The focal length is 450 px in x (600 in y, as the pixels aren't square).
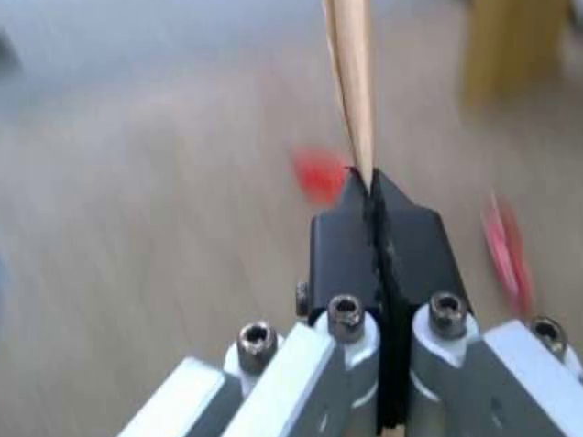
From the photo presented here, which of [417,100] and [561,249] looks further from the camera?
[417,100]

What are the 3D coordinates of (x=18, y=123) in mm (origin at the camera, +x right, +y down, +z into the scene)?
(-589, -156, 987)

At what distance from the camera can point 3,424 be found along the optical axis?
0.494 m

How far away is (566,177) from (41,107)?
3.613ft

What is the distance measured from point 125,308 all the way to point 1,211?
0.326 m

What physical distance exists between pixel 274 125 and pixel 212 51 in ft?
1.398

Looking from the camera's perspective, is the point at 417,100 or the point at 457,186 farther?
the point at 417,100

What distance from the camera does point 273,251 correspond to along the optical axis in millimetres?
654

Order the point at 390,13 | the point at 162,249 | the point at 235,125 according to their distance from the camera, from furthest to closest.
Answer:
the point at 390,13
the point at 235,125
the point at 162,249

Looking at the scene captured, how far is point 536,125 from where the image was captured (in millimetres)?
868

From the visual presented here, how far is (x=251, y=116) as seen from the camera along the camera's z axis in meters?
0.951

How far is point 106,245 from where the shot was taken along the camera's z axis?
68.8 cm

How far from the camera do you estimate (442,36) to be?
1.257 metres

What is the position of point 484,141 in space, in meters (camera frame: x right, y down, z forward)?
(0.382, -0.115, 0.838)

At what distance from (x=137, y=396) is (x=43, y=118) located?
69.0cm

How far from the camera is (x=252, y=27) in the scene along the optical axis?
1370mm

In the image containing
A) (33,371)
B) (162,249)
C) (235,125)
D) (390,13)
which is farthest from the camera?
(390,13)

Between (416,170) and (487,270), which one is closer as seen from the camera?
(487,270)

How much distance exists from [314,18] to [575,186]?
3.017 feet

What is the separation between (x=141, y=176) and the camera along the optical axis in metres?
0.814

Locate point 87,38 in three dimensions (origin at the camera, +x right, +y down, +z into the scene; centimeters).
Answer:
(-61.9, -41.3, 136.8)

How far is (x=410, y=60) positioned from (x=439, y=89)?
0.162 m

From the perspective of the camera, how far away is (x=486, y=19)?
33.37 inches
